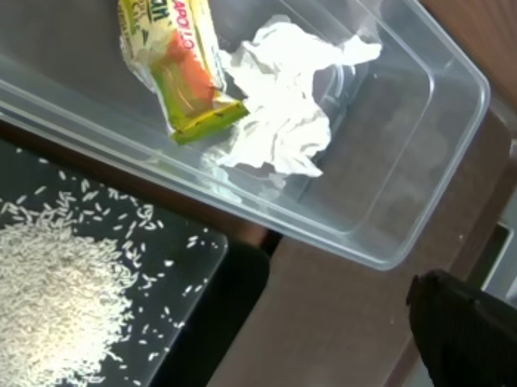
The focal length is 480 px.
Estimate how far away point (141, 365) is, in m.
0.36
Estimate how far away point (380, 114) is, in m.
0.34
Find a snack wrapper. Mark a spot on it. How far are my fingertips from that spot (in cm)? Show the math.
Where the fingertips would meet: pixel (183, 298), depth ≈ 9.5 cm
Snack wrapper: pixel (170, 39), depth ≈ 26.7 cm
Ahead = object depth - fingertip depth = 26.7 - 9.5 = 17.2 cm
Right of the fingertips ≈ -0.9 cm
Down from the fingertips ≈ -8.3 cm
Straight-line distance = √(ahead² + right² + down²) = √(17.2² + (-0.9)² + (-8.3)²) = 19.1 cm
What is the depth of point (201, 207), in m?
0.34
